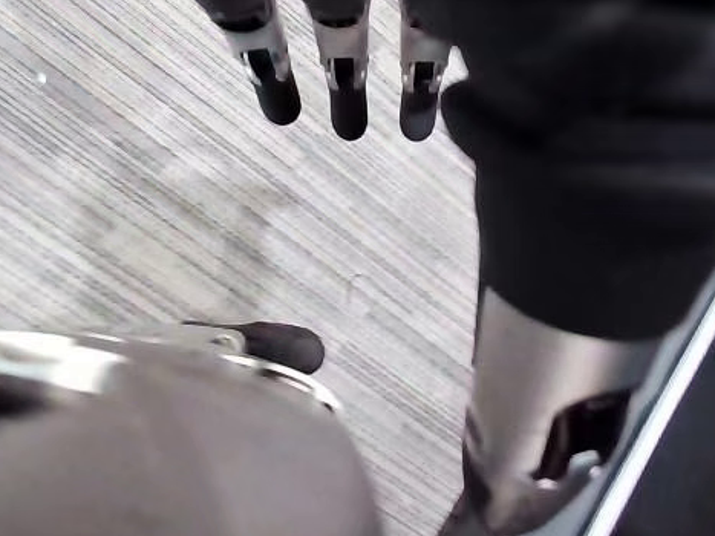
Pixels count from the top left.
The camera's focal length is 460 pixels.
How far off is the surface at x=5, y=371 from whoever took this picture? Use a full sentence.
The camera is separated from the surface at x=5, y=371 by 6.9 in.

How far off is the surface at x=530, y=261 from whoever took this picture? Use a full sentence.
The camera is separated from the surface at x=530, y=261 by 2.8 in.

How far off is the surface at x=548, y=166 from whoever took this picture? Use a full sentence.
The camera is separated from the surface at x=548, y=166 by 2.4 in.

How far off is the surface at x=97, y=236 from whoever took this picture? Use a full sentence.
The camera is separated from the surface at x=97, y=236 by 21.6 in.

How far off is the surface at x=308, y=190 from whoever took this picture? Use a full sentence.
The camera is separated from the surface at x=308, y=190 by 23.3 in.

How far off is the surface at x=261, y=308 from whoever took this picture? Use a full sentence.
The camera is separated from the surface at x=261, y=308 by 22.8 in.

